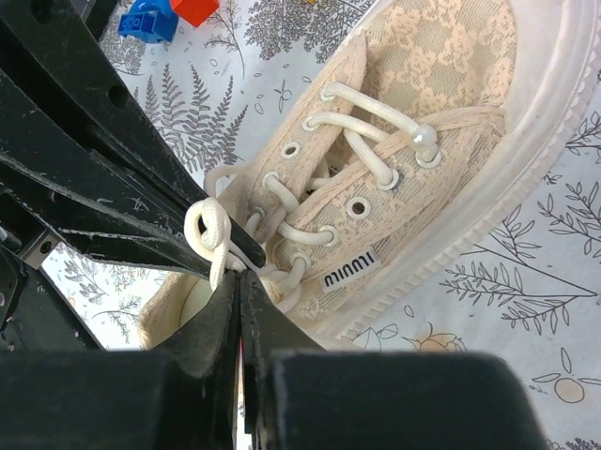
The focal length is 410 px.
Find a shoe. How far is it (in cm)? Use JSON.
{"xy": [414, 145], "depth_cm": 14.5}
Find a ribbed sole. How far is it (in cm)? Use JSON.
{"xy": [351, 319], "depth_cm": 18.2}
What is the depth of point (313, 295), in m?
0.162
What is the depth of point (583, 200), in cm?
16.1
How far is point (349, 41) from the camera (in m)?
0.177
